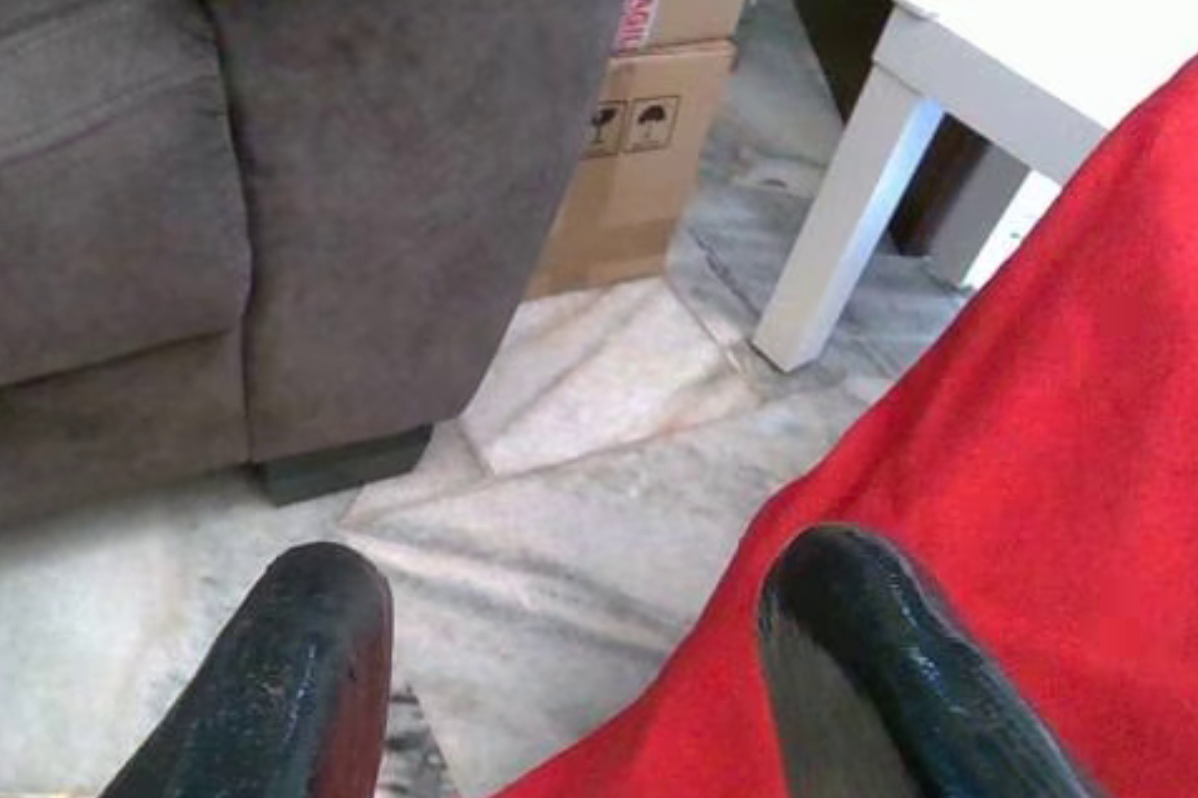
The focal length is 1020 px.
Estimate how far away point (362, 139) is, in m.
0.541
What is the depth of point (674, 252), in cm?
107.9
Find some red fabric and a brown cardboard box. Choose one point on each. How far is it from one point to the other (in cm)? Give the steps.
Red fabric: at (1086, 460), depth ≈ 35.9 cm
Brown cardboard box: at (616, 222), depth ≈ 96.5 cm
Gap in the image plane ≈ 29.3 cm
Depth gap = 96.5 − 35.9 = 60.6 cm
Distance = √(gap in the image plane² + depth gap²) = √(29.3² + 60.6²) = 67.3 cm
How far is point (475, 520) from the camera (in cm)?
83.6
